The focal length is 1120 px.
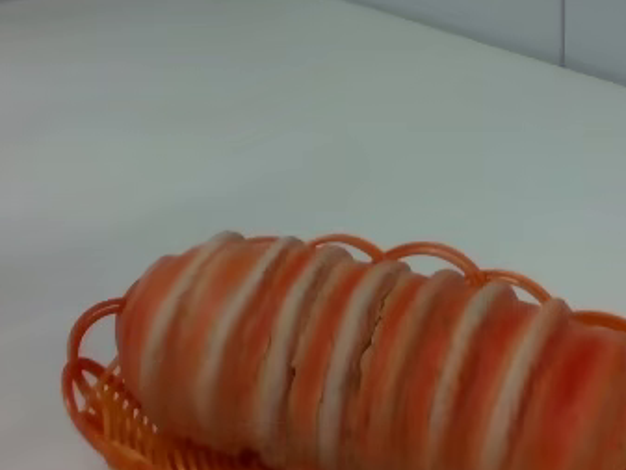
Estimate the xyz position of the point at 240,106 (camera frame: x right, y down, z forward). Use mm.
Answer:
(-41, -72, 625)

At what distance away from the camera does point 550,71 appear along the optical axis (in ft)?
2.07

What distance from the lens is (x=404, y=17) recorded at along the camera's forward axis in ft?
2.50

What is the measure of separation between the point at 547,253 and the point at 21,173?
271 millimetres

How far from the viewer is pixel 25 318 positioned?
43.5cm

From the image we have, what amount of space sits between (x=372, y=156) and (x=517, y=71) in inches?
5.56

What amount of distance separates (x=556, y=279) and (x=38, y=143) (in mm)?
303

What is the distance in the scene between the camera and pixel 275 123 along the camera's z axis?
1.956 feet

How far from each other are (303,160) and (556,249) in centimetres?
15.2

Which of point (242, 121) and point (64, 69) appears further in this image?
point (64, 69)

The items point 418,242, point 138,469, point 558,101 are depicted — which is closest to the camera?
point 138,469

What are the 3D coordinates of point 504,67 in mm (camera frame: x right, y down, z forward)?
(111, -97, 645)

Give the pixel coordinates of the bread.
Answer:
[376,378]

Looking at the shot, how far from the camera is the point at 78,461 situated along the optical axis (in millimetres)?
353

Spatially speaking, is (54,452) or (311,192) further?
(311,192)

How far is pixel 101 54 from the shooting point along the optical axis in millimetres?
740

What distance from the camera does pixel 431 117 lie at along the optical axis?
23.00 inches

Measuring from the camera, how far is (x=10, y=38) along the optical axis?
79.7cm
